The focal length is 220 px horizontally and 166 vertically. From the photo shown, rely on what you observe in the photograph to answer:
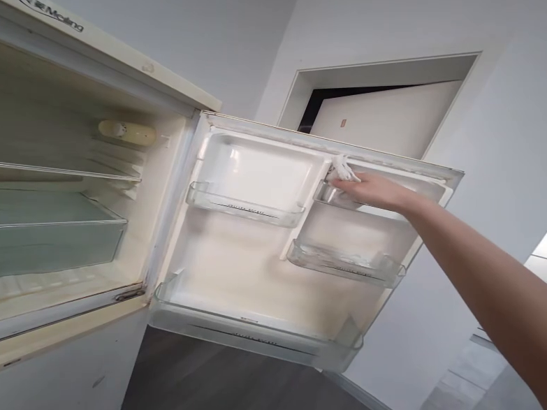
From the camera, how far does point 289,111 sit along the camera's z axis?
4.417 ft

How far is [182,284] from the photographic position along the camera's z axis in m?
0.49

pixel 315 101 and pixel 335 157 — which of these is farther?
pixel 315 101

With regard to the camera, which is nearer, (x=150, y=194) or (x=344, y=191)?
(x=344, y=191)

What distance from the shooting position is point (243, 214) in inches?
13.88

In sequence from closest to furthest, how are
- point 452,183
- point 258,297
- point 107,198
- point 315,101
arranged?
point 452,183 → point 258,297 → point 107,198 → point 315,101

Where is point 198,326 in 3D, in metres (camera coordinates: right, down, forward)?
(-0.144, 0.307, 0.404)

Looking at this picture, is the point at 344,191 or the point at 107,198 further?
the point at 107,198

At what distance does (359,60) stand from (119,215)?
1.43m

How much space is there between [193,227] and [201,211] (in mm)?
50

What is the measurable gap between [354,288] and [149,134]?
652 mm

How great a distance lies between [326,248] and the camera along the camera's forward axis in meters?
0.45

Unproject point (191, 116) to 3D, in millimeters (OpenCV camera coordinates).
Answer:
(-167, -239, 435)

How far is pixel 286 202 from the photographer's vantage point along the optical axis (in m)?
0.43

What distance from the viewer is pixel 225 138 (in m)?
0.39

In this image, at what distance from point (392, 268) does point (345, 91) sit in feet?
5.26

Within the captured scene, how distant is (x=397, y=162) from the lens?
0.40 metres

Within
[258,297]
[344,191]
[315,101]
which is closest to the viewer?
[344,191]

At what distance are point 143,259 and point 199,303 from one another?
7.85 inches

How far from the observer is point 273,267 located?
45.8 centimetres

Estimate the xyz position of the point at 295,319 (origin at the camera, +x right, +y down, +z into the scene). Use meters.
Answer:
(0.048, 0.337, 0.481)

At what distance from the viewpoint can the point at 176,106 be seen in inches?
15.86

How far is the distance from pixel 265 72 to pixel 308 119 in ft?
1.48
